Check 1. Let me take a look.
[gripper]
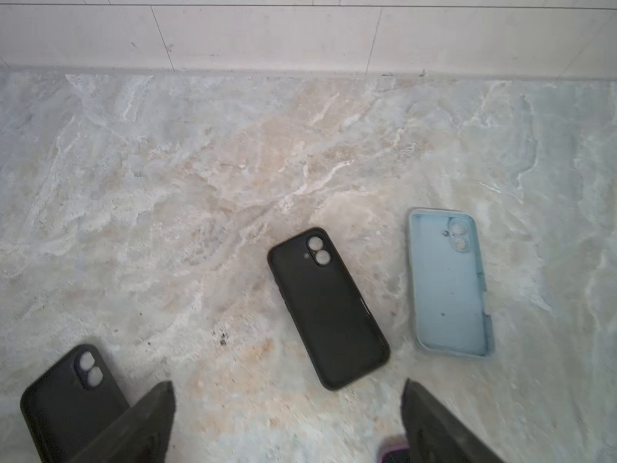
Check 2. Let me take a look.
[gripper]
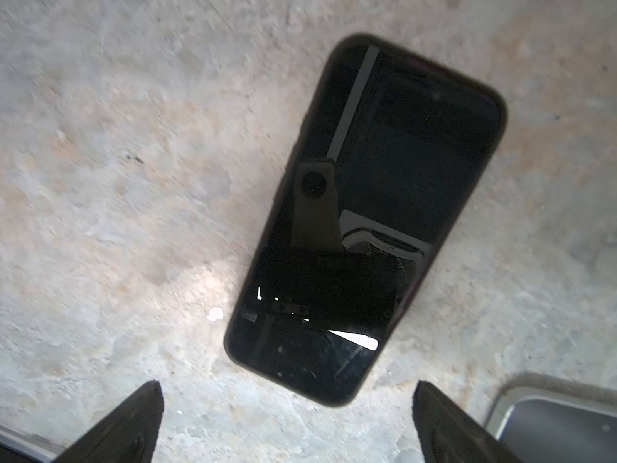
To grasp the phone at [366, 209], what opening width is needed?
3.0 inches
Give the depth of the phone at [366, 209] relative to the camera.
4.6 inches
